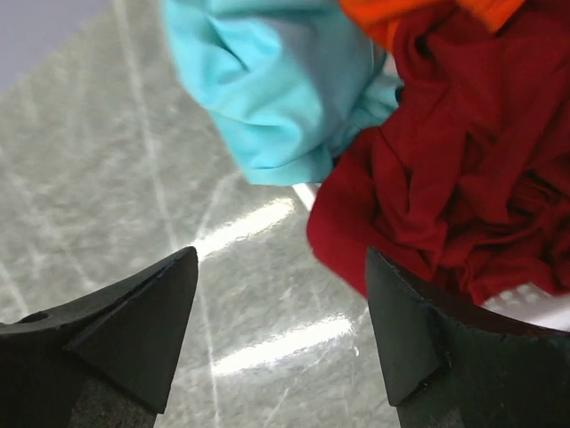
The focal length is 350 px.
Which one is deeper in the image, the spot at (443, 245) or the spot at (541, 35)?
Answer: Of the spot at (541, 35) and the spot at (443, 245), the one sitting further away is the spot at (443, 245).
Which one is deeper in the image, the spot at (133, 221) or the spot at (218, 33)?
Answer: Of the spot at (218, 33) and the spot at (133, 221), the one sitting further away is the spot at (133, 221).
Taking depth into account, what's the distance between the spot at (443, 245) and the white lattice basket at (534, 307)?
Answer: Between the spot at (443, 245) and the white lattice basket at (534, 307), the distance is 64 millimeters.
